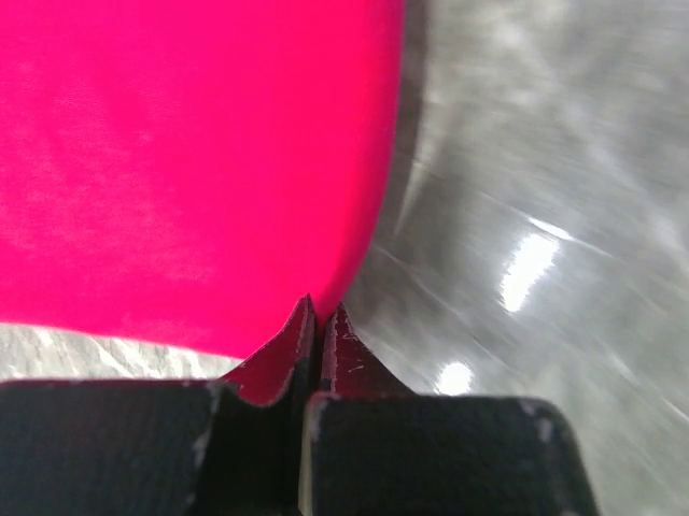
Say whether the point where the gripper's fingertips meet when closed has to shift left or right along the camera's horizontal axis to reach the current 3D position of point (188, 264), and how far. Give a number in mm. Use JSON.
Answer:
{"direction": "left", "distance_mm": 59}

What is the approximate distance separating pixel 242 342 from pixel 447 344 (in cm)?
8.5

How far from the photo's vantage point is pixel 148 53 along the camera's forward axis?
156 millimetres

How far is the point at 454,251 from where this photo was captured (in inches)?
6.09

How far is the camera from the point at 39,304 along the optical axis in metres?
0.202

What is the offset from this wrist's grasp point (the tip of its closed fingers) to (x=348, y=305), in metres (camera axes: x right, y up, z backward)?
(0.008, -0.001, -0.022)

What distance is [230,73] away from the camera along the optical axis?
5.96 inches

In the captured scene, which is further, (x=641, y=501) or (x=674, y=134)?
(x=641, y=501)

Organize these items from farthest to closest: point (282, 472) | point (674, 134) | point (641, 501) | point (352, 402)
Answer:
point (641, 501) > point (674, 134) > point (282, 472) > point (352, 402)

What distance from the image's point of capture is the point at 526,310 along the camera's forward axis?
15.3 cm

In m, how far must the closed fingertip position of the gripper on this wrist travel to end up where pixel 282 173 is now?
0.054

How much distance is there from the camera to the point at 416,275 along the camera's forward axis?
161mm

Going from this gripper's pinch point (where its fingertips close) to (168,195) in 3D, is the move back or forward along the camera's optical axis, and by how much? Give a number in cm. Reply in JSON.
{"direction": "forward", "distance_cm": 2.2}

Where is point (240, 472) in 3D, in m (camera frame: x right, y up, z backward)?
(-0.011, -0.023, -0.046)

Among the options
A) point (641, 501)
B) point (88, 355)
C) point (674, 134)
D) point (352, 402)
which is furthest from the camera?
point (88, 355)

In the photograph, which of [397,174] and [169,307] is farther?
[169,307]

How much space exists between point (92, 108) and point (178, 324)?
0.315 ft

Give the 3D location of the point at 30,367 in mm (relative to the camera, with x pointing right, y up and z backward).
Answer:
(-171, -58, -228)

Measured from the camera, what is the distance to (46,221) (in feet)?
0.616

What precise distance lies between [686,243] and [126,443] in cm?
16.5

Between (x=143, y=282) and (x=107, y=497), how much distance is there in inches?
6.81

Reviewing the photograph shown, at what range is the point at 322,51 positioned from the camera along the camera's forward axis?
5.62 inches

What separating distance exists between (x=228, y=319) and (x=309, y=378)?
0.107 metres

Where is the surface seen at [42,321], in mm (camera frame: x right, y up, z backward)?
(-148, -30, -205)

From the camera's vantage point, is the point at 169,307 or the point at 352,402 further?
the point at 169,307

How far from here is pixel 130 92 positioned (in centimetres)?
16.2

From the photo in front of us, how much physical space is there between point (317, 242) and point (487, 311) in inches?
2.71
